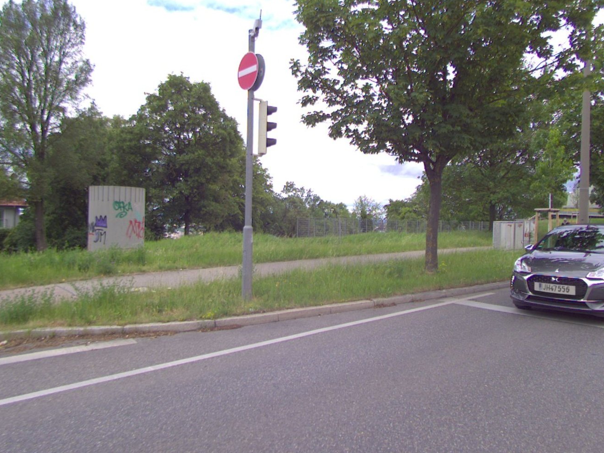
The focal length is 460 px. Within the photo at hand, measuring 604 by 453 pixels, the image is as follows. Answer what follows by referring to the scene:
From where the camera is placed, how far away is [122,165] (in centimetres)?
3382

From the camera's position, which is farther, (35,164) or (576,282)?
(35,164)

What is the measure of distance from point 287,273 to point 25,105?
1167 inches

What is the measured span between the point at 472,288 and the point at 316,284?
140 inches

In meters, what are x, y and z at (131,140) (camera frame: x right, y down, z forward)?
(-12.50, -6.09, 32.87)

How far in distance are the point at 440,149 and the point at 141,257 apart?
26.3ft

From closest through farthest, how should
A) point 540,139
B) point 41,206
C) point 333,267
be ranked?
point 333,267
point 540,139
point 41,206

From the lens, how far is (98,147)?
36.2m

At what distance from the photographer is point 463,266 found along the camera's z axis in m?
11.9

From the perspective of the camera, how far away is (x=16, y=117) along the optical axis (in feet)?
103

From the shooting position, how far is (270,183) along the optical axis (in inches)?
2419

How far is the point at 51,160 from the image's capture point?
3385 centimetres

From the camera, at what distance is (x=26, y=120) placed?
33616 mm

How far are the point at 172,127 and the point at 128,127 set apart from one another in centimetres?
467

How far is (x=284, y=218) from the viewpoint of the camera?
61.1 metres

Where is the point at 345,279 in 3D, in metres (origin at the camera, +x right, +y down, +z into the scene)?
(0.82, 0.97, 8.88)

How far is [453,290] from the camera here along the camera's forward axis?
929cm

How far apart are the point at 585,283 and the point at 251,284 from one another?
5.03 m

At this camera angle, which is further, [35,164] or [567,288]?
[35,164]

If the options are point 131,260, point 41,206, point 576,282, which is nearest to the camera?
point 576,282

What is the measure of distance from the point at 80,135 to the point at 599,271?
144 ft

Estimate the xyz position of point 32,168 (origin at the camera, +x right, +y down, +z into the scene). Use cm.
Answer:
(-1887, -387, 3100)

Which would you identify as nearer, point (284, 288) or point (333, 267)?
point (284, 288)
